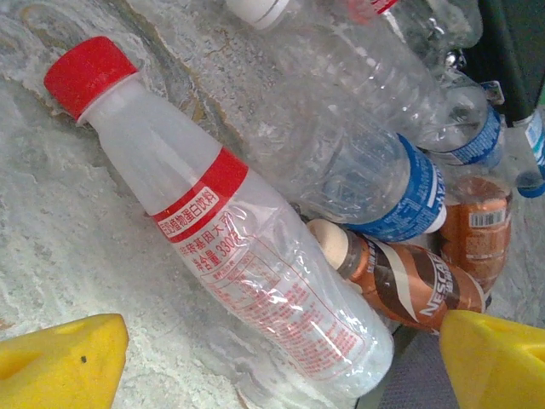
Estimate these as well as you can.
Is the gripper more to the left than the bottle @ column 235, row 233 is? -> No
Which way should I jog the tool to line it up with the barcode @ column 495, row 217, left or right? -> Right
What's the approach-axis offset to the barcode @ column 495, row 217 from the fingertips? Roughly is fine. -> Around 18 cm
Would the gripper still be short of the bottle @ column 235, row 233 after advancing 10 cm in the direction it points? -> No
